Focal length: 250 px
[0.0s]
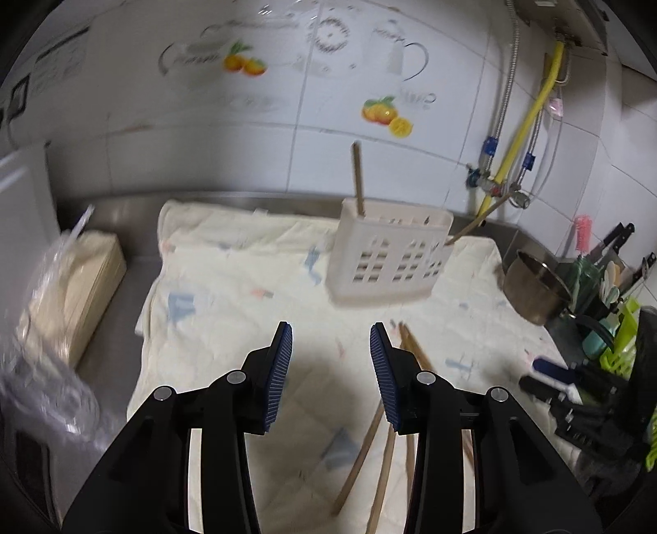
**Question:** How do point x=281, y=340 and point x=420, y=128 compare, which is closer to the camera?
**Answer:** Point x=281, y=340.

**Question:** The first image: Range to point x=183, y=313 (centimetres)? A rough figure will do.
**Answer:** 28 cm.

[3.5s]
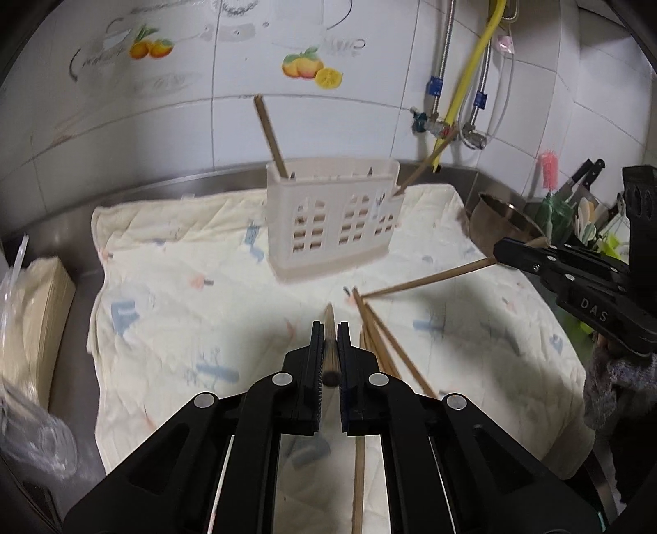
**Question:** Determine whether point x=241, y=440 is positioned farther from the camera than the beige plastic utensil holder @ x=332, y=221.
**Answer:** No.

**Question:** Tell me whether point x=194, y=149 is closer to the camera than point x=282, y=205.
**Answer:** No.

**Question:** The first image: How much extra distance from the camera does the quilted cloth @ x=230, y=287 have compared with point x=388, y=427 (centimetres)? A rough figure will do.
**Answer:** 12 cm.

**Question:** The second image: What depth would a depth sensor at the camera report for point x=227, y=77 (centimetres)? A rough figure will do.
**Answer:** 26 cm.

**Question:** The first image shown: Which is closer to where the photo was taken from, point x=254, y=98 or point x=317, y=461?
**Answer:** Point x=317, y=461.

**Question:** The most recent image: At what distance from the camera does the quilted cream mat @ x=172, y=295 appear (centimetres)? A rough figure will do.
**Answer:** 28 cm.

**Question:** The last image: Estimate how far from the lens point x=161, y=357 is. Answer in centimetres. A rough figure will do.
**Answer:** 22 cm.

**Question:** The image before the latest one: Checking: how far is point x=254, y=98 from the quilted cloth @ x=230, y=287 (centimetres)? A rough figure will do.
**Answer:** 28 cm.

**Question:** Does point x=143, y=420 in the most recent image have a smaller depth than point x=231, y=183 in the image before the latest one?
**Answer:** Yes.

